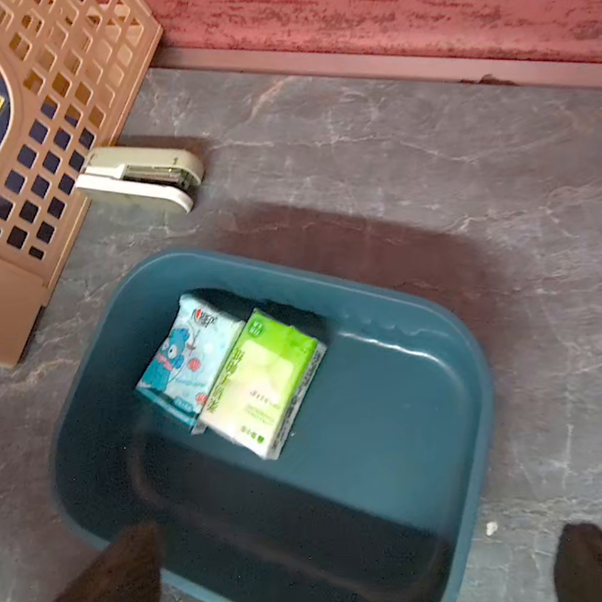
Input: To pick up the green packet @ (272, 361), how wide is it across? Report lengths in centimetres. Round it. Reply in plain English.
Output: Somewhere near 5 centimetres.
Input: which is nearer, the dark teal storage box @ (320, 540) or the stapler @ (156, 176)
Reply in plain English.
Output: That would be the dark teal storage box.
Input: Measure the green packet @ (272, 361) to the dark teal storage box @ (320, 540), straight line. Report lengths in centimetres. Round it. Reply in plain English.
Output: It comes to 10 centimetres.
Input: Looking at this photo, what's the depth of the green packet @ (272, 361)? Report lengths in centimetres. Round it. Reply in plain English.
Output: Maybe 33 centimetres.
